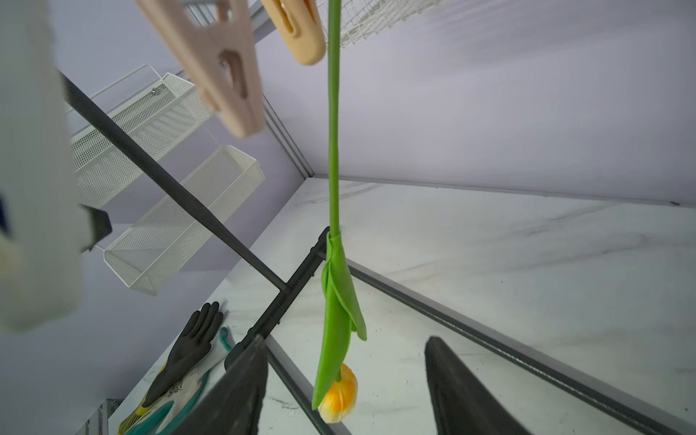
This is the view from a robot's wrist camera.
The spot at pixel <454, 128> and the spot at pixel <360, 317>: which of them is farther from the lens?
Answer: The spot at pixel <454, 128>
If I drew a straight line from the spot at pixel <454, 128> to the spot at pixel <436, 397>, how long would it be?
Answer: 16.3 inches
I'd like the distance from the camera to the spot at pixel <490, 262>.
Answer: 13.9 inches
How far from the camera would you say the spot at pixel <571, 354> is?
Answer: 10.0 inches
When you look at this picture and think about how far things are from the camera, which would you say is nearer, the spot at pixel <436, 397> or the spot at pixel <574, 183>?
Answer: The spot at pixel <436, 397>
Give me the depth of the spot at pixel <596, 184>.
Answer: 13.7 inches
How much distance lies between the spot at pixel <596, 184> and the spot at pixel <571, 354>, point to point?
Answer: 9.3 inches
